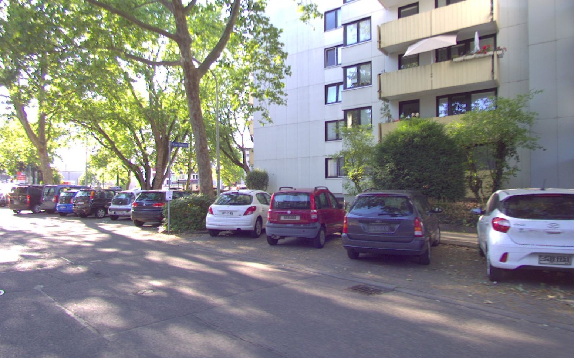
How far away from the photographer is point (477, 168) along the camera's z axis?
15.2 meters

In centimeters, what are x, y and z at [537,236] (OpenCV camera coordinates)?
(368, 82, 555)

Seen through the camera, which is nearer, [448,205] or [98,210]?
[448,205]

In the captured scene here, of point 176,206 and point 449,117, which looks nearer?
point 176,206

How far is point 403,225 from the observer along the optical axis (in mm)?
6895

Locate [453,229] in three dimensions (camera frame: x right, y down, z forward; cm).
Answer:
(533, 156, 1196)

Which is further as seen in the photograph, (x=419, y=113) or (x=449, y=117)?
(x=419, y=113)

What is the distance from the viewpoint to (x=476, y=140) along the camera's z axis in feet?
44.4

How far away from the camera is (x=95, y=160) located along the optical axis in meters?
56.6

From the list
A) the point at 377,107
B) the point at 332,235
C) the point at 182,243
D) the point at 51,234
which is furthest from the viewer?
the point at 377,107

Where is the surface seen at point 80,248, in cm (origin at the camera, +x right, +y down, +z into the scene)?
(-612, 199, 1074)

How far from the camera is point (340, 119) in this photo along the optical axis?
90.1 feet

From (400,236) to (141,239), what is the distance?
9523 mm

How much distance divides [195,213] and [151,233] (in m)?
2.71

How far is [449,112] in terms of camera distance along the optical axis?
2059cm

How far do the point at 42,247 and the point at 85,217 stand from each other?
27.2 feet

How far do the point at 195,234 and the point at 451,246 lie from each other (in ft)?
25.9

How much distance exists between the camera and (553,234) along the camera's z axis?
5.49 m

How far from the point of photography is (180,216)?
12.7 meters

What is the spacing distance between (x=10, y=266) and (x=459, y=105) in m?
22.5

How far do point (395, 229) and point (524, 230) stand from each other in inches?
78.7

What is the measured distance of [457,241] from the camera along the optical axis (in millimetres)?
11226

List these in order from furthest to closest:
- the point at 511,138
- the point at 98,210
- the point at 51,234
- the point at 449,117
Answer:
the point at 449,117 > the point at 98,210 > the point at 51,234 > the point at 511,138
